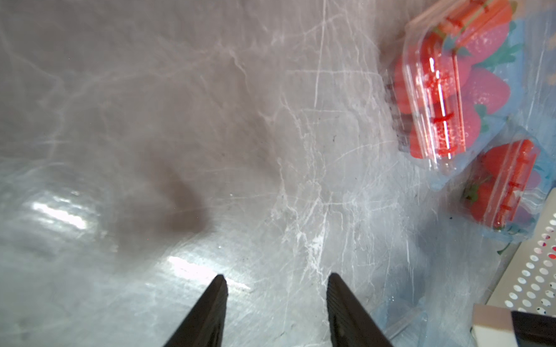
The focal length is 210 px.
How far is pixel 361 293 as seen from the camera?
19.1 centimetres

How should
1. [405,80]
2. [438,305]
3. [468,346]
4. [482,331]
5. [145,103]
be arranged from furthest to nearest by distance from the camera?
[468,346] > [438,305] > [482,331] > [405,80] > [145,103]

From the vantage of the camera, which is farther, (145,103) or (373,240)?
(373,240)

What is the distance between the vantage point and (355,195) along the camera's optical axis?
6.20 inches

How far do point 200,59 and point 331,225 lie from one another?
0.125m

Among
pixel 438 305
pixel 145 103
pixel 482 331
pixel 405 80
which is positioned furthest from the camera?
pixel 438 305

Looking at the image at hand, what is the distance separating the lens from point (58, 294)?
0.296 feet

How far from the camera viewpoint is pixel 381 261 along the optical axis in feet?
0.635

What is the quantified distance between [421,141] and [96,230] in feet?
0.601

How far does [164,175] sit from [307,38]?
0.098 meters

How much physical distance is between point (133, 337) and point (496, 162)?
0.328 meters

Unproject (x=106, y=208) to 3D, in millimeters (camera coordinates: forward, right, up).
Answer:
(90, -73, -14)

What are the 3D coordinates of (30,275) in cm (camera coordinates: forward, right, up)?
(8.5, -9.7, -3.8)

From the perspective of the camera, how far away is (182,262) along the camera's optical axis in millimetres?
111

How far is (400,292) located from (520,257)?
34.4cm

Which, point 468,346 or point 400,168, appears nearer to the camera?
point 400,168

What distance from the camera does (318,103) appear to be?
0.408 feet

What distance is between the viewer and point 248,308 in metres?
0.137

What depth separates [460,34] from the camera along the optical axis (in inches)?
4.41

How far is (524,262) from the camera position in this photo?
1.219 ft

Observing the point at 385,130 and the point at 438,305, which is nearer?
the point at 385,130

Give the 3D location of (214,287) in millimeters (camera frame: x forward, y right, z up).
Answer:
(80, -24, -40)

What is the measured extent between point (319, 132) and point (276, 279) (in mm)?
94
